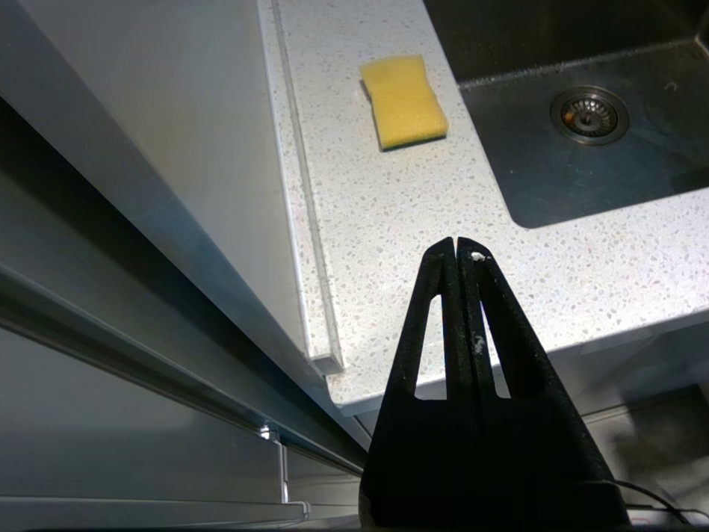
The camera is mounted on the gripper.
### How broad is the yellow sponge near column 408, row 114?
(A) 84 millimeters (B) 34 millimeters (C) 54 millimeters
(C) 54 millimeters

